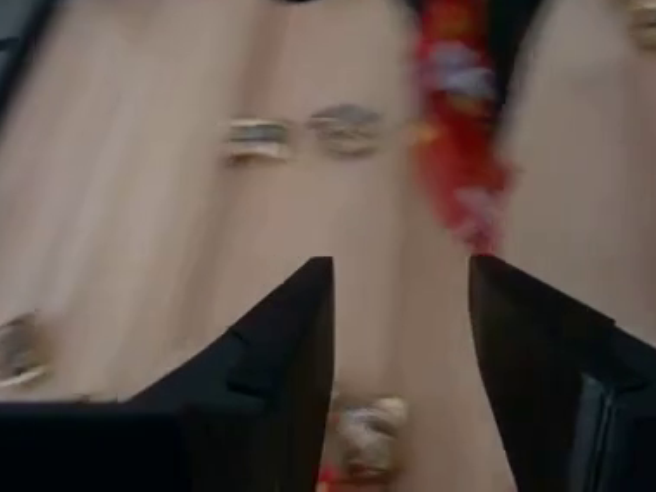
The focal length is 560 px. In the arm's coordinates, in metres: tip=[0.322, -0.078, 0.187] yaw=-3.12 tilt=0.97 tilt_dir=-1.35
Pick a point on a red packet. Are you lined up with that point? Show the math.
Red packet: at (464, 174)
Where the gripper would land if it went straight down: (480, 444)
Gap right in the picture ≈ 0.016 m (measured in the arm's xy plane; from this camera angle, the point appears left of the landing spot)
Gap up in the picture ≈ 0.040 m
Picture right, in the arm's axes = (cos(yaw), sin(yaw)) = (cos(-3.12), sin(-3.12)) = (-1.000, -0.022)
Picture up, in the arm's axes = (-sin(yaw), cos(yaw)) = (0.022, -1.000)
Move = gap right × picture right + gap up × picture up = 0.016 × (-1.000, -0.022) + 0.040 × (0.022, -1.000) = (-0.015, -0.040) m
New position = tip + move = (0.322, -0.078) + (-0.015, -0.040) = (0.307, -0.118) m
Distance to move = √((-0.015)² + (-0.040)²) = 0.043 m
Lined up (within 0.02 m)? 0.043 ≥ 0.02, so no
